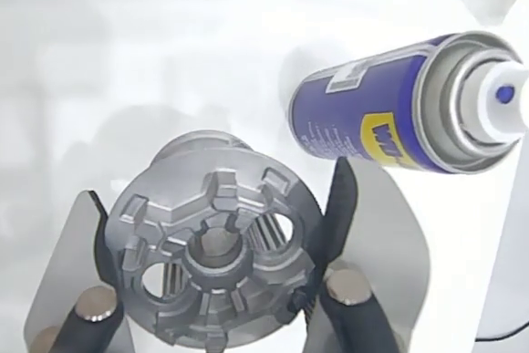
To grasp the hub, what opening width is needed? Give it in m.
0.052

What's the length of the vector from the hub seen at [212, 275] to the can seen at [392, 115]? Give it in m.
0.078

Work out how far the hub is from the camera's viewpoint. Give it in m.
0.106

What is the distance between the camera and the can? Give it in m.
0.139

